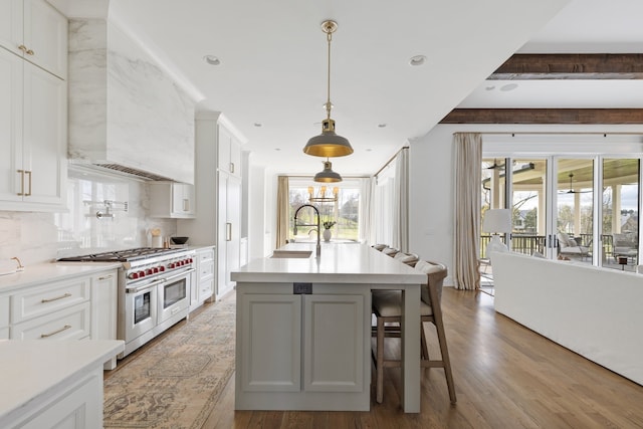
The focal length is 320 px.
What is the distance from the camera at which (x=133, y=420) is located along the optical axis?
189cm

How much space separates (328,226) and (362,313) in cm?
328

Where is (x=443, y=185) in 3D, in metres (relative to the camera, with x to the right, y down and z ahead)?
(2.28, -0.54, 5.90)

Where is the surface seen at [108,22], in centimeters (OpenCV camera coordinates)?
(-169, -152, 251)

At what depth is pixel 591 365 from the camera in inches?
105

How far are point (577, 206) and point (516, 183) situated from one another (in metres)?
1.17

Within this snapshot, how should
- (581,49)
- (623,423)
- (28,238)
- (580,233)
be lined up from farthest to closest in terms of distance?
(580,233), (581,49), (28,238), (623,423)

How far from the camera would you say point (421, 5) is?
228 cm

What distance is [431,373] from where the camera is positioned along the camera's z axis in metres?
2.53

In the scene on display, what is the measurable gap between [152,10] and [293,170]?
6.92 meters

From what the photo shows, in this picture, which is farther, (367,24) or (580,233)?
(580,233)

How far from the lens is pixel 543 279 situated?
131 inches

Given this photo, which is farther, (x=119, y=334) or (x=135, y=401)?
(x=119, y=334)

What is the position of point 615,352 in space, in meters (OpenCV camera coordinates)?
(2.33, 1.09, 2.51)

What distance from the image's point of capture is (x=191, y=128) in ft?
13.0

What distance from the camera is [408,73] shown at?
10.7ft

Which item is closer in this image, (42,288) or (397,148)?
(42,288)

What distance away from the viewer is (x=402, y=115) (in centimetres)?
454

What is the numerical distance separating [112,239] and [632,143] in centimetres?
845

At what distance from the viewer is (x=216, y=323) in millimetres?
3707

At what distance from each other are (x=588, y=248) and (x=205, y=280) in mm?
6796

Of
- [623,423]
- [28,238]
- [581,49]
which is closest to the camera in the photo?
[623,423]

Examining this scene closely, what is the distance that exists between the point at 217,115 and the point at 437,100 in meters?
2.98
